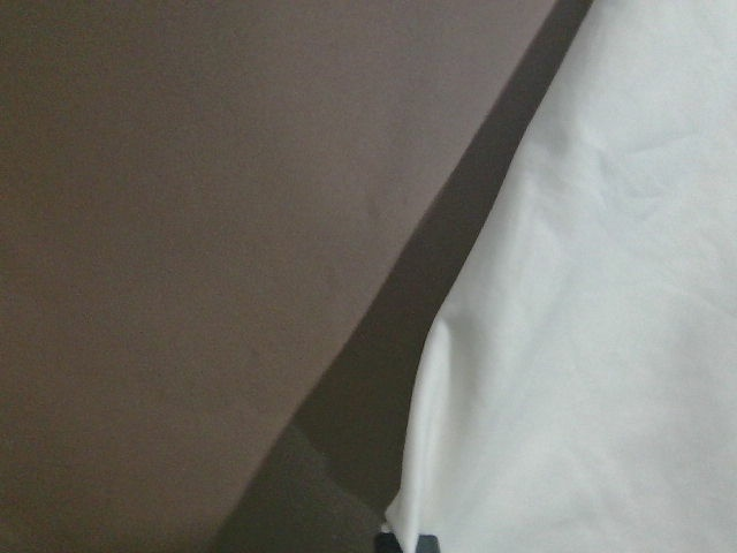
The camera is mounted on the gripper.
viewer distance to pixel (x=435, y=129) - 203 mm
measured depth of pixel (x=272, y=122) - 194 mm
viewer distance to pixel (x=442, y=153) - 204 mm
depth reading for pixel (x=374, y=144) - 200 mm
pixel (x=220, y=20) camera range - 191 mm
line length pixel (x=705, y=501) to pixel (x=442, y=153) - 171 mm
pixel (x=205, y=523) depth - 193 mm
